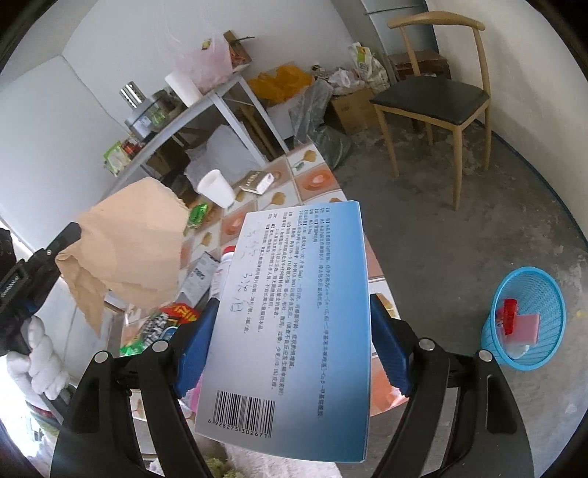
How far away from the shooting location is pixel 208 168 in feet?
4.763

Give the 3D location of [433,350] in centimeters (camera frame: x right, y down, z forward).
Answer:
(5.2, 4.0, 6.4)

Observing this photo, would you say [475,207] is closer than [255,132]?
Yes

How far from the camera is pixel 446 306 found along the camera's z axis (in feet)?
1.909

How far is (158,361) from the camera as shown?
6.2 cm

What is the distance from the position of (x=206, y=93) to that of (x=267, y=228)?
35.51 inches

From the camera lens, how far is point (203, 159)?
140.7 cm

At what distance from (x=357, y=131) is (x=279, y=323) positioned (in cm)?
153.9

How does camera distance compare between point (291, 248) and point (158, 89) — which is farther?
point (158, 89)

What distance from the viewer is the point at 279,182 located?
0.508 meters

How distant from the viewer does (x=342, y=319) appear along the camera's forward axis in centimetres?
8.5

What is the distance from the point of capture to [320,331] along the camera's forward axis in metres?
0.085

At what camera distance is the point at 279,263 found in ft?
0.369

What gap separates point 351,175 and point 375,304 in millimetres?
1144

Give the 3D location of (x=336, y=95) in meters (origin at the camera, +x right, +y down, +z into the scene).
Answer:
(0.281, -0.927, 1.198)

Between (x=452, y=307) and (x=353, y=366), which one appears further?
(x=452, y=307)

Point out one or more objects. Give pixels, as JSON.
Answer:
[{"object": "blue mesh bin", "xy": [548, 291]}]

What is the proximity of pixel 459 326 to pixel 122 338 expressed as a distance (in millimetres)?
1007
